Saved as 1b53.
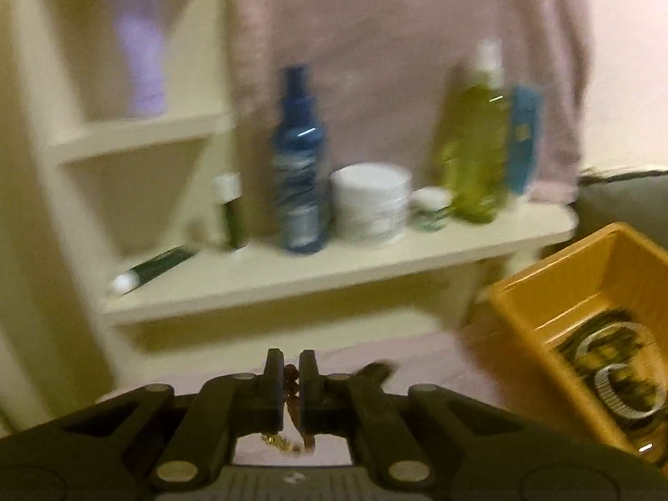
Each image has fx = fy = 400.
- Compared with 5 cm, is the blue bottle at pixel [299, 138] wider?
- no
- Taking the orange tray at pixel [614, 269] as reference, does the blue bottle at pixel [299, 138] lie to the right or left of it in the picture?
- left
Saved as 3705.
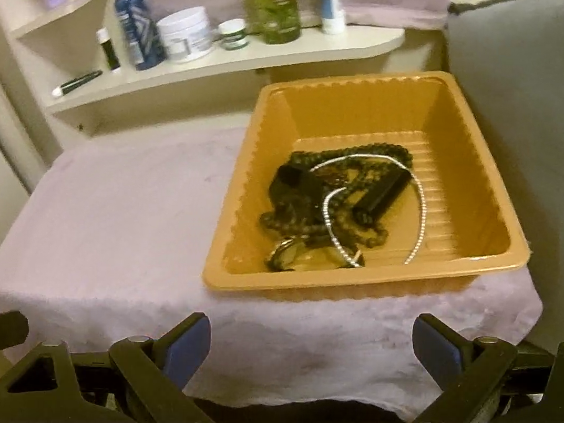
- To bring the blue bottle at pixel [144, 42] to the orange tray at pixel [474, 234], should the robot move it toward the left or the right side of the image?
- right
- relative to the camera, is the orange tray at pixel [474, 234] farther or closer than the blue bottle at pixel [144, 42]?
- closer
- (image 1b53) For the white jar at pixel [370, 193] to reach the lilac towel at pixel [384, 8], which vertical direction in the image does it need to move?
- up
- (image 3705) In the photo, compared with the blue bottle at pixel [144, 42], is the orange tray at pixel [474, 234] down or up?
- down
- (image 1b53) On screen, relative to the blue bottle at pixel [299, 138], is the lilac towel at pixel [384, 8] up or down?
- up
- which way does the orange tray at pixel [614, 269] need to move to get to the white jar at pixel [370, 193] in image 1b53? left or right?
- left
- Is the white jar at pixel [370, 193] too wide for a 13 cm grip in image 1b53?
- no
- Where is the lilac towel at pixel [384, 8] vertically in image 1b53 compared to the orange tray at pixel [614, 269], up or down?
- up
